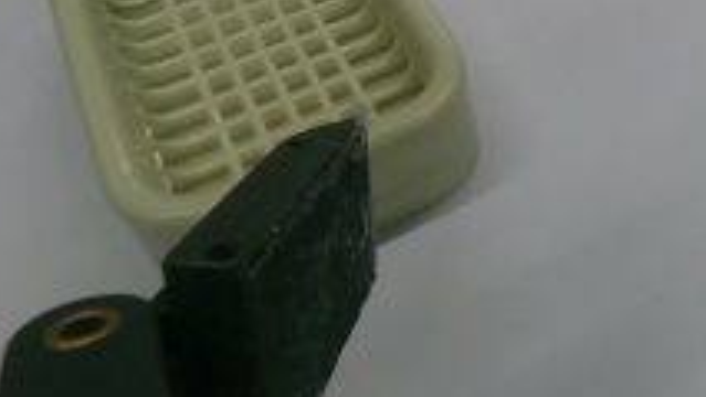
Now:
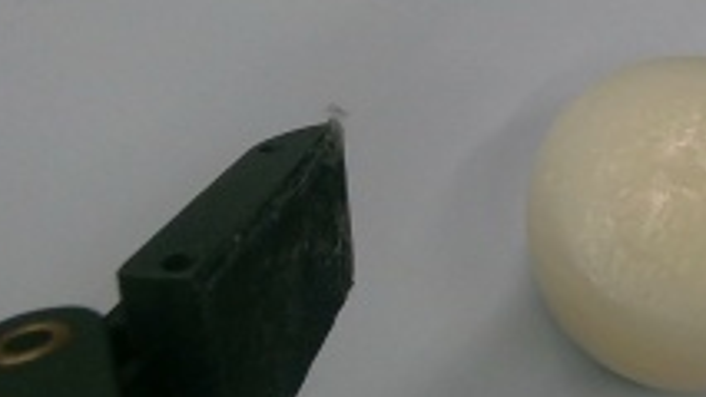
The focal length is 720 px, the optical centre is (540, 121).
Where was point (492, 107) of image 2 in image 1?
out of view
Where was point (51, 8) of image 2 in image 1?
out of view
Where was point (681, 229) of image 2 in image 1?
out of view
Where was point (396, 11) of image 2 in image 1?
out of view
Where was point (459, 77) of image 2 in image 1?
out of view
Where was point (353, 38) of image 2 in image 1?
out of view
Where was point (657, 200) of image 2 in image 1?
out of view
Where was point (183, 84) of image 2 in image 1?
out of view
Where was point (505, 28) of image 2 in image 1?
out of view
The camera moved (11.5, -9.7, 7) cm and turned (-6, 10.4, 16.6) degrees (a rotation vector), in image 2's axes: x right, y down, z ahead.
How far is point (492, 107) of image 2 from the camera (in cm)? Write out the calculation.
In image 1: out of view, so can't triangulate
Estimated depth ≈ 18.3 cm
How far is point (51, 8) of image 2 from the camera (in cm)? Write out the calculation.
In image 1: out of view, so can't triangulate
Estimated depth ≈ 20.1 cm
